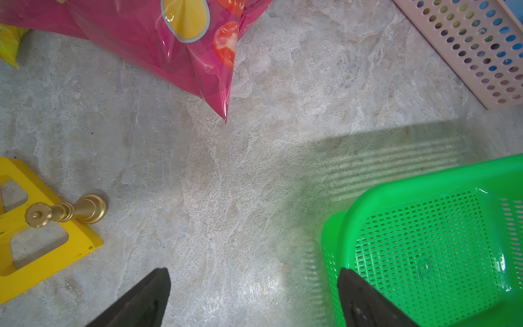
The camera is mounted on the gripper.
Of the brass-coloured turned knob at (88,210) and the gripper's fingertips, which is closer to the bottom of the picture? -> The gripper's fingertips.
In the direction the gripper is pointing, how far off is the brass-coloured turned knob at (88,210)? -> About 8.7 cm.
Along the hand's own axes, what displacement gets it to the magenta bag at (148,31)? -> Left by 9.0 cm / up by 11.6 cm / forward by 12.5 cm.
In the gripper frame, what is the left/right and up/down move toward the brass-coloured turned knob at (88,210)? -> Left by 17.1 cm / down by 3.1 cm.
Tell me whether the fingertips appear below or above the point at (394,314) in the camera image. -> Above.
